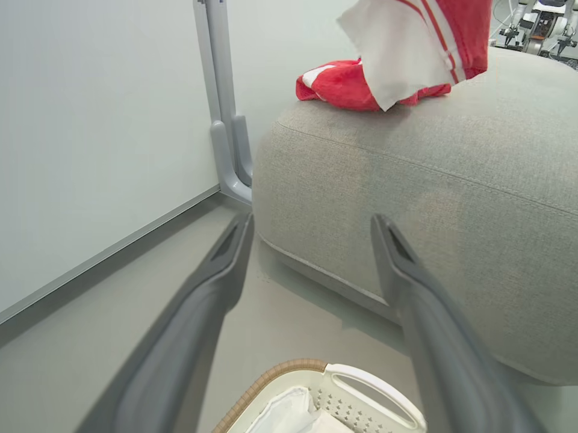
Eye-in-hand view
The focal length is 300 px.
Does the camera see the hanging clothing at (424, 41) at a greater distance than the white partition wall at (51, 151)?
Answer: No
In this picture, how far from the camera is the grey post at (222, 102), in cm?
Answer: 63.1
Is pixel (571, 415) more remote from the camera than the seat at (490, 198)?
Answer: Yes
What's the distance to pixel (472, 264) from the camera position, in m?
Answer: 0.311
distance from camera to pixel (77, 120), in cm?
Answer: 42.2
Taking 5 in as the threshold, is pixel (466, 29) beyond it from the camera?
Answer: Yes
